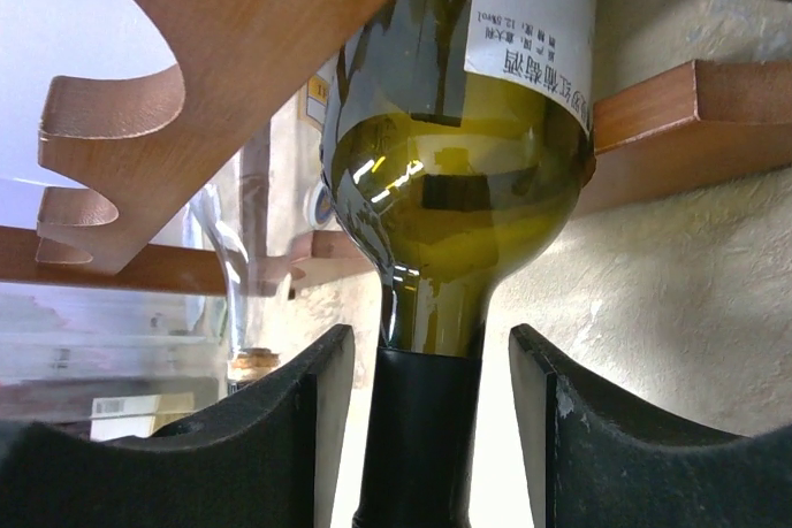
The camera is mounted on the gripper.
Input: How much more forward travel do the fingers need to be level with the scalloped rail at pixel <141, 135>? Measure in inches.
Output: 0.5 inches
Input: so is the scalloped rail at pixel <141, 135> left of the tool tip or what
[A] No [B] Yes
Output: B
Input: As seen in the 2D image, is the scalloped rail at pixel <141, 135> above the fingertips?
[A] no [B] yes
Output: B
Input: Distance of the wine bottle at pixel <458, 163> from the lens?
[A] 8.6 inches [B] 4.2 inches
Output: B
